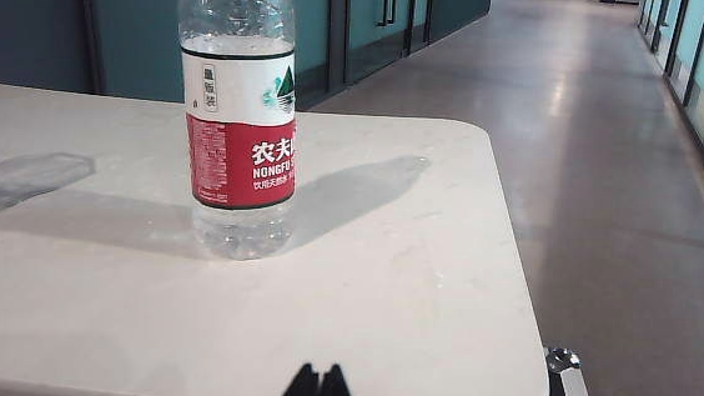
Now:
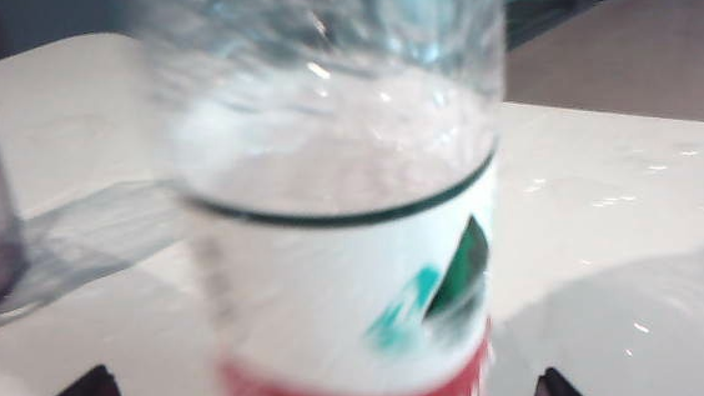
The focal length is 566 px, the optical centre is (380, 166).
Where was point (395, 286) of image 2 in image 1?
[268, 82]
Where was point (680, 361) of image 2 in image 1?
[377, 191]
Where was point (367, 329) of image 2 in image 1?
[260, 95]
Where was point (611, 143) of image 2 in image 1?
[348, 126]
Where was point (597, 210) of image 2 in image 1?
[341, 151]
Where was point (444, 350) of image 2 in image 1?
[283, 110]
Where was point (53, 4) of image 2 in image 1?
out of view
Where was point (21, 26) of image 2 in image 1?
out of view
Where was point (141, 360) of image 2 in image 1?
[95, 217]
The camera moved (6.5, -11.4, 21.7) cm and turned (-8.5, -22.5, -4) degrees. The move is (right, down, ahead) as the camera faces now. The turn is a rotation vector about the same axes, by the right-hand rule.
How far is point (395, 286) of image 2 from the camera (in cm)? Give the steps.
Same point in image 1: (268, 82)
Lens distortion: small
Without the rotation = (268, 82) rotated by (8.5, 22.5, 4) degrees = (503, -8)
Disparity in y = -8 - 286 = -294 px
Pixels from centre = -8 - 166 = -174 px
Depth = (focal length · move down - pixels from centre · move ahead) / disparity = (566 · (-11.4) - (-174) · 21.7) / (-294) = (-6452.4 - (-3775.8)) / (-294) = -2676.6 / (-294) = 9.1 cm
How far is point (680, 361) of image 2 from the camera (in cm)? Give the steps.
Same point in image 1: (377, 191)
Lens distortion: small
Without the rotation = (377, 191) rotated by (8.5, 22.5, 4) degrees = (613, 112)
Disparity in y = 112 - 361 = -249 px
Pixels from centre = 112 - 166 = -54 px
Depth = (focal length · move down - pixels from centre · move ahead) / disparity = (566 · (-11.4) - (-54) · 21.7) / (-249) = (-6452.4 - (-1171.8)) / (-249) = -5280.6 / (-249) = 21.2 cm
